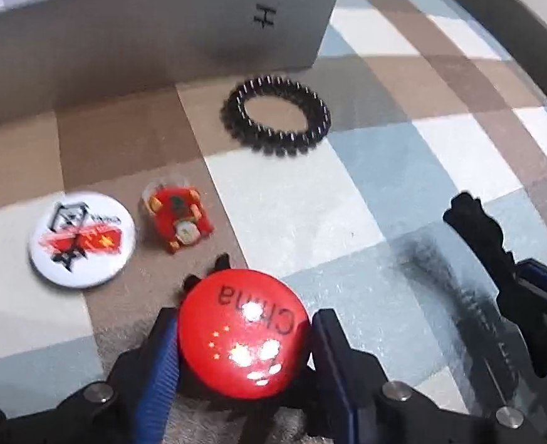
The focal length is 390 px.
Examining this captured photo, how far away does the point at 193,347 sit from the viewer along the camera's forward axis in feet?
0.358

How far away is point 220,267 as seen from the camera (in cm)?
14.2

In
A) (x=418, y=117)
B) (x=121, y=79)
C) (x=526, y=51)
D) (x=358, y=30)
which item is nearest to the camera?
(x=121, y=79)

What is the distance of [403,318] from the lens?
0.504 ft

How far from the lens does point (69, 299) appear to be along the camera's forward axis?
12.7 centimetres

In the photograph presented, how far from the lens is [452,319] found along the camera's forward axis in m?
0.158

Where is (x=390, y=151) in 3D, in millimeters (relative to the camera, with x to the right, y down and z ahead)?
(64, -38, 201)

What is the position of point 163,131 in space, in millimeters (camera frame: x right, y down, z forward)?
(-52, -43, 174)

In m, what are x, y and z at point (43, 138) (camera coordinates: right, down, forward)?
(-0.109, -0.041, 0.158)

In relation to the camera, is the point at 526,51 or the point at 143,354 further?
the point at 526,51

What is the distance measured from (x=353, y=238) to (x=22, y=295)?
13.9 cm

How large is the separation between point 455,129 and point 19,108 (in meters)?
0.254

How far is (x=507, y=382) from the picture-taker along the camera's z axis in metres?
0.148

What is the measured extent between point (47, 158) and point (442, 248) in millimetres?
192

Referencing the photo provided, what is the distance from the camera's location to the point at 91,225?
0.448 ft

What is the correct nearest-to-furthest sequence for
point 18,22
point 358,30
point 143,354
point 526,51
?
1. point 143,354
2. point 18,22
3. point 358,30
4. point 526,51

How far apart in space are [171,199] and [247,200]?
42 millimetres

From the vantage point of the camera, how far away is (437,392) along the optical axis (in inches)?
5.50

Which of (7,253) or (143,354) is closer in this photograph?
(143,354)

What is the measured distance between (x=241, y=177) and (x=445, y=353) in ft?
0.392

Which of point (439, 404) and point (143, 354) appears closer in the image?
point (143, 354)

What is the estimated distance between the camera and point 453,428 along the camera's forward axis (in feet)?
0.224

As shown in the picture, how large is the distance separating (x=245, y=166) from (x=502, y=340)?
15.1 cm
